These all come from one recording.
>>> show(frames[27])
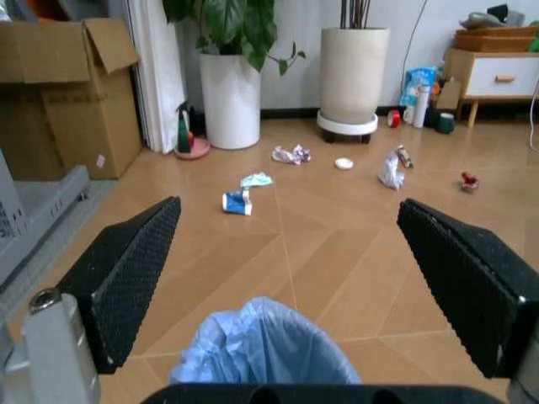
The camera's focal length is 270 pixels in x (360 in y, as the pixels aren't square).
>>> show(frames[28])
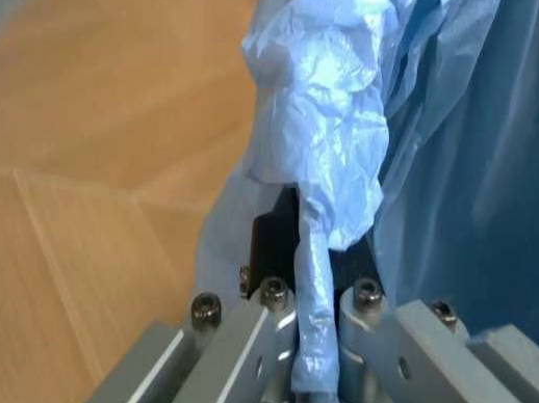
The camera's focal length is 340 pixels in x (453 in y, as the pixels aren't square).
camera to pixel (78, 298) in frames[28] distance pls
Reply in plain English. 43.7 cm or so.
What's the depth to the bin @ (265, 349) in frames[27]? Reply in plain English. The camera is 41.6 cm from the bin @ (265, 349) in frames[27].
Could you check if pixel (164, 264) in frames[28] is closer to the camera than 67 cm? Yes.
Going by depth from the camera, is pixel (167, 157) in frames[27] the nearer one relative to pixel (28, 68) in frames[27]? No.
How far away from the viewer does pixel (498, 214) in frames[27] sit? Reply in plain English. It's roughly 107.9 cm from the lens.
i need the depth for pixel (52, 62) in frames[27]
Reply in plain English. I'd estimate 106.7 cm.
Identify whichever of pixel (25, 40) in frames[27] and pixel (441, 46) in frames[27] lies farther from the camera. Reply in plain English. The farther one is pixel (441, 46) in frames[27].
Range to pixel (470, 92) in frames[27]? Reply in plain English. It's roughly 177.1 cm from the lens.
